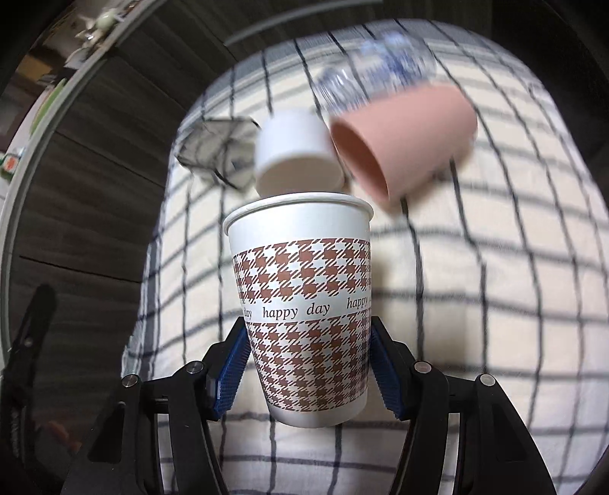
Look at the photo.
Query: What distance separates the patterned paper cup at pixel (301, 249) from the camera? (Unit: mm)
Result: Approx. 84 mm.
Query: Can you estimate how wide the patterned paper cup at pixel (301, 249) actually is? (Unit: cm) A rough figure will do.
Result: Approx. 5 cm.
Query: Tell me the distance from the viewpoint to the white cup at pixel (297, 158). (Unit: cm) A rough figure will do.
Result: Approx. 15 cm.
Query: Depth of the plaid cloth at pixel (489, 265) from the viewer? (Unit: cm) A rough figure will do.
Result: Approx. 14 cm.
